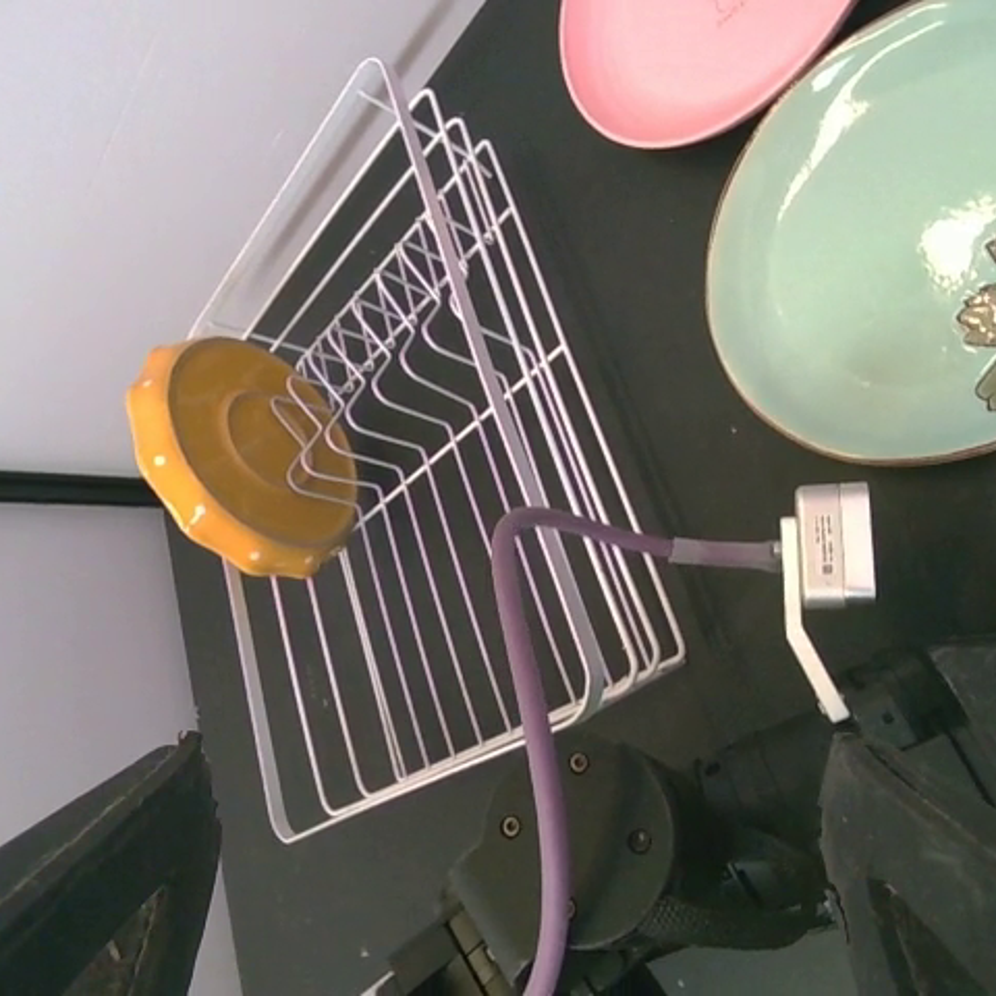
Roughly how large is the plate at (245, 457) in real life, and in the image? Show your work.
Actual size ~ 18.4 cm
Edge pixels: (168, 345), (321, 564)
Size in the image = sqrt((321 - 168)**2 + (564 - 345)**2) = 267 px
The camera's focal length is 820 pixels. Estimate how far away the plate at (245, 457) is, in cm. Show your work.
Distance = focal length * actual size / size in the image = 820 * 18.4 / 267 = 56.5 cm
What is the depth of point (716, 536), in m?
0.428
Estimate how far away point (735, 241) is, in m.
0.405
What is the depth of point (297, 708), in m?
0.729
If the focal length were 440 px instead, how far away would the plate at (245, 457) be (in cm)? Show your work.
Distance = focal length * actual size / size in the image = 440 * 18.4 / 267 = 30.3 cm
